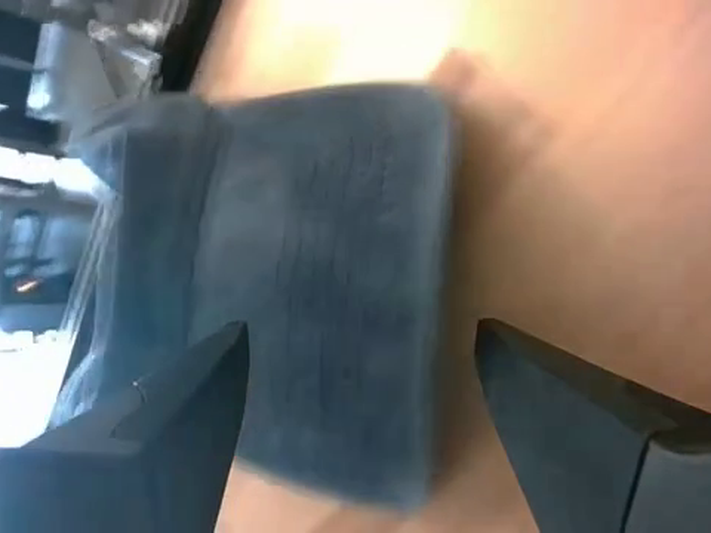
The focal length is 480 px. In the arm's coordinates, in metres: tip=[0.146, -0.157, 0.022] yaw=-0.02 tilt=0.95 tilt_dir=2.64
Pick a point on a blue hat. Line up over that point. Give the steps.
Blue hat: pixel (329, 267)
Where the gripper would land: (425, 343)
Offset right in the image: about -0.028 m
Offset up in the image: about 0.020 m
Image right, in the arm's axes = (cos(yaw), sin(yaw)) = (cos(-0.02), sin(-0.02)) = (1.000, -0.020)
Image up, in the arm's axes = (-sin(yaw), cos(yaw)) = (0.020, 1.000)
Move = offset right * image right + offset up * image up = -0.028 * (1.000, -0.020) + 0.020 * (0.020, 1.000) = (-0.028, 0.021) m
New position = tip + move = (0.146, -0.157) + (-0.028, 0.021) = (0.118, -0.136) m
Length of the move = sqrt((-0.028)^2 + 0.021^2) = 0.035 m
Lined up already (within 0.02 m)? 0.035 >= 0.02, so no
